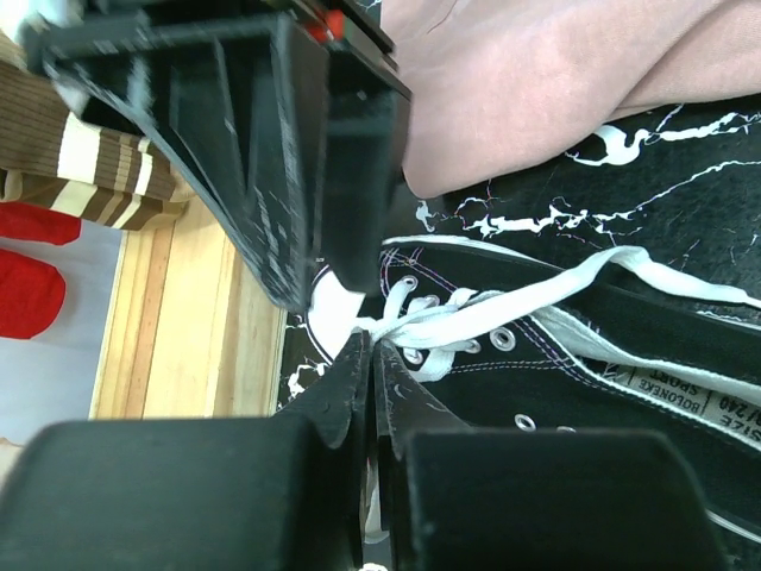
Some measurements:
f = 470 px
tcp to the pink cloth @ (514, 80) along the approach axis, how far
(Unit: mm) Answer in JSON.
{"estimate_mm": 137}

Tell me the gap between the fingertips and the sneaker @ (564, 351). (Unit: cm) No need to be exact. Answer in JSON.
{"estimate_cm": 6}

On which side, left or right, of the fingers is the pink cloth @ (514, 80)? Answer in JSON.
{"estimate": "right"}

